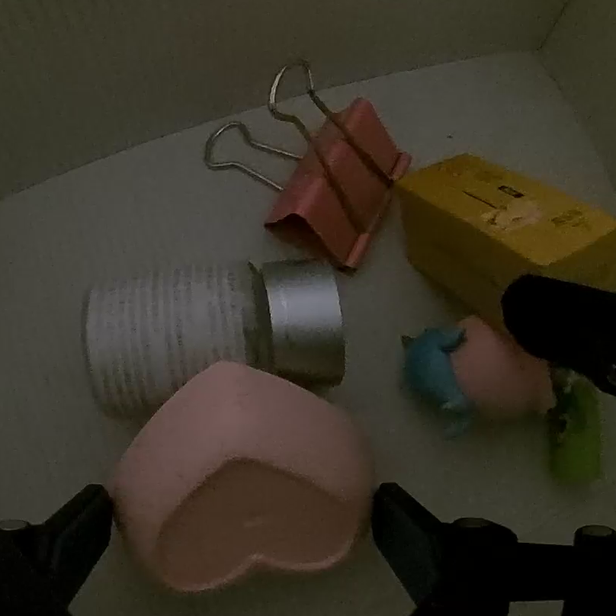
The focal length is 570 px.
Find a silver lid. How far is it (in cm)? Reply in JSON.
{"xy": [306, 321], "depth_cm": 15.0}
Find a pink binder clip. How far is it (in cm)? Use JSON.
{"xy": [335, 194], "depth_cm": 16.6}
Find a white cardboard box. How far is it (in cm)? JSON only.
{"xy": [95, 79], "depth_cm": 15.3}
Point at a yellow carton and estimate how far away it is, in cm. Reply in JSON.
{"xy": [499, 225], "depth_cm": 13.3}
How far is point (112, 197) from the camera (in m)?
0.18
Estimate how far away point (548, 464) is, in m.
0.16
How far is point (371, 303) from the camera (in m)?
0.18
